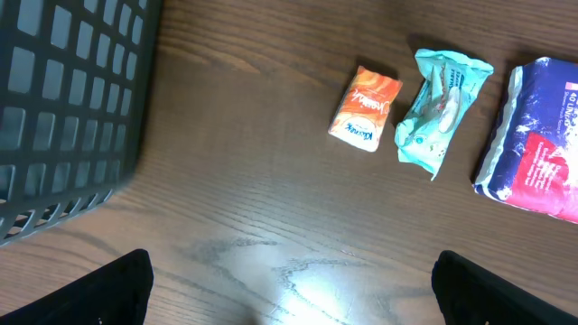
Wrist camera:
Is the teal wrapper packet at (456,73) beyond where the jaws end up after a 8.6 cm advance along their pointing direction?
Yes.
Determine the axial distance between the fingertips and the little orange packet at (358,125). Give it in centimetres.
20.3
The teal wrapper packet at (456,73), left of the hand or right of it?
right
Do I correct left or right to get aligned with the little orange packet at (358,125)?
right
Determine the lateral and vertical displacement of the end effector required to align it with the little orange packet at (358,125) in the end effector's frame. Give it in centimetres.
right by 6.5, down by 2.0
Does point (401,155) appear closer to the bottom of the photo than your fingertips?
No.
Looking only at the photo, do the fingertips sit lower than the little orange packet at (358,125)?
Yes.
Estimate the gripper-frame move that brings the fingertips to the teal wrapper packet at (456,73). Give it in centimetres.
right by 15.4, up by 2.8, forward by 21.0
